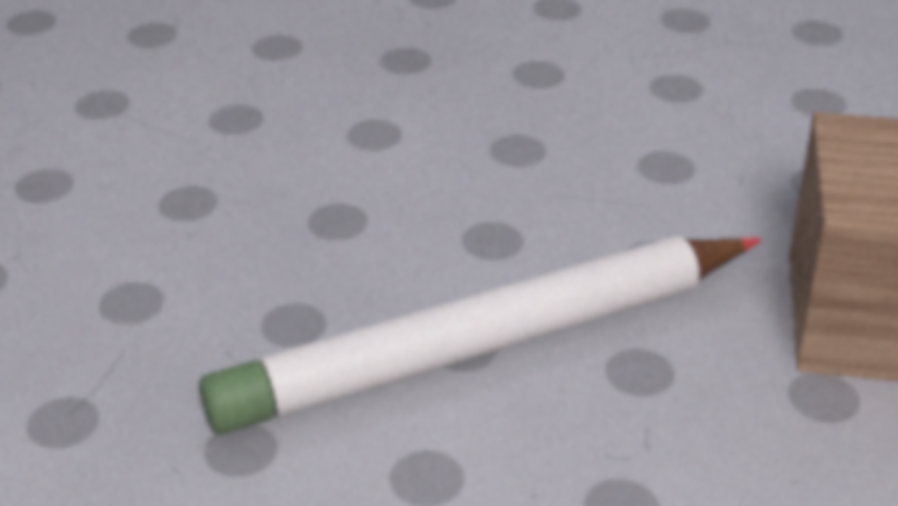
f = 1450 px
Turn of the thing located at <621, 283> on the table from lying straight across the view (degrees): 24 deg
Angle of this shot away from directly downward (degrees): 51 deg
